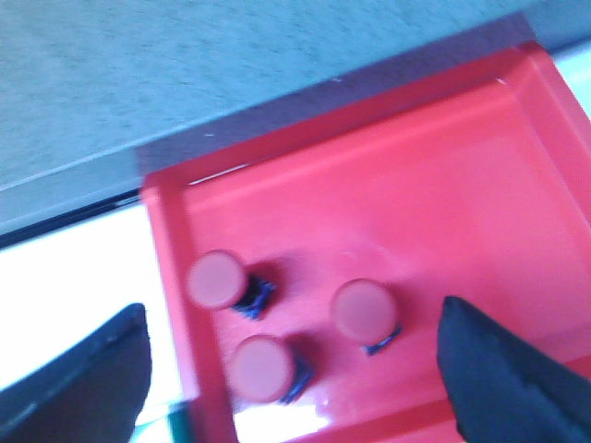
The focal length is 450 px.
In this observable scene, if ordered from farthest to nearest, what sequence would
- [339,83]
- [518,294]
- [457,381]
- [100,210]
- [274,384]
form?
[100,210], [518,294], [339,83], [274,384], [457,381]

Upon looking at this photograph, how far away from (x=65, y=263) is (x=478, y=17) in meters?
0.366

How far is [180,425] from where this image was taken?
0.270 m

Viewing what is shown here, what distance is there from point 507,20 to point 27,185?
0.330m

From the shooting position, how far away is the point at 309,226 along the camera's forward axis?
362mm

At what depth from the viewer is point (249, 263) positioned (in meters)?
0.361

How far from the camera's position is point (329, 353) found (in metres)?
0.330

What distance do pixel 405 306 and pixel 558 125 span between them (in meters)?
0.169

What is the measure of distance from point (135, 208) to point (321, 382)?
0.697ft

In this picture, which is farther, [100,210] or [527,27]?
[100,210]

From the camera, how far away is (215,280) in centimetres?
28.1

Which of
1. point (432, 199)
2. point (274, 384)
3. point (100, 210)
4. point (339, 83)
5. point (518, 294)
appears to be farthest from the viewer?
point (100, 210)

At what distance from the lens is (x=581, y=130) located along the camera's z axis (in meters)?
0.312

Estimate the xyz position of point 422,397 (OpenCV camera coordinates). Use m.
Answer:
(0.088, 0.126, 0.311)

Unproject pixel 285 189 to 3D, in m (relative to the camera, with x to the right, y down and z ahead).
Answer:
(-0.006, -0.018, 0.375)

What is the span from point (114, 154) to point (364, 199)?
0.611ft

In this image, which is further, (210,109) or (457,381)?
(210,109)

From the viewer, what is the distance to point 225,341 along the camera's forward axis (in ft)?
1.131

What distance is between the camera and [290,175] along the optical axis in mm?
378

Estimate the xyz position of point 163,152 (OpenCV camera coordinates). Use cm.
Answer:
(-8.9, -4.0, 31.6)

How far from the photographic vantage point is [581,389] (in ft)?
0.242

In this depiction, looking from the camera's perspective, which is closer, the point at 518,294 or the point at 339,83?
the point at 339,83

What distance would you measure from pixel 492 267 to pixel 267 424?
19.5 centimetres
